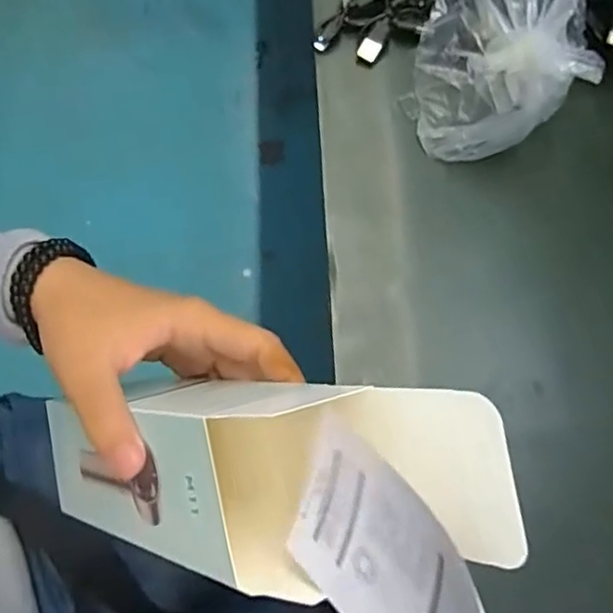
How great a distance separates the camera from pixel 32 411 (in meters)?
0.477

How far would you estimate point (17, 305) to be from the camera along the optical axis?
0.297 m

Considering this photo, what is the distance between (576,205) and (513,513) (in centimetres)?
23.8

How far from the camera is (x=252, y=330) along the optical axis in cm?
28.3

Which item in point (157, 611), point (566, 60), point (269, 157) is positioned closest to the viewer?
point (566, 60)

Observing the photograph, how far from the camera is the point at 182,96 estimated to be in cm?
130.8

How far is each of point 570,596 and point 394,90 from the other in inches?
11.66

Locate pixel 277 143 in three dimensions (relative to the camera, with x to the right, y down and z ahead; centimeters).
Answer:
(-5.8, -32.3, 121.0)

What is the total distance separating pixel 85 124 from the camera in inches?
51.54

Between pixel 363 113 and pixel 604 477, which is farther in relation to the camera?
pixel 363 113

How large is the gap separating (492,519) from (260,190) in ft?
3.456

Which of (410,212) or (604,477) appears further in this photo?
(410,212)

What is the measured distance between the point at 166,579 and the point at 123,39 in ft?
3.970

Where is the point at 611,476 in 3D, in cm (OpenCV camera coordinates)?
(15.6, 8.5, 34.4)

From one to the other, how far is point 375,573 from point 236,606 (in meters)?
0.270

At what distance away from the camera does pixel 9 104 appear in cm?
129.5

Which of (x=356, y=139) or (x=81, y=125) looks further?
(x=81, y=125)

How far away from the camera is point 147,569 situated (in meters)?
0.431

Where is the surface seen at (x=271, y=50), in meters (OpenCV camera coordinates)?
(-0.075, -0.540, 1.274)

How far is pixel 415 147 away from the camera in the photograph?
1.294 feet

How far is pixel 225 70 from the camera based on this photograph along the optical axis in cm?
130.1

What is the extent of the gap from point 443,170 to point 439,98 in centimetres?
4.6

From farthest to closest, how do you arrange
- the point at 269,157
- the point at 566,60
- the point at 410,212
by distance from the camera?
1. the point at 269,157
2. the point at 410,212
3. the point at 566,60
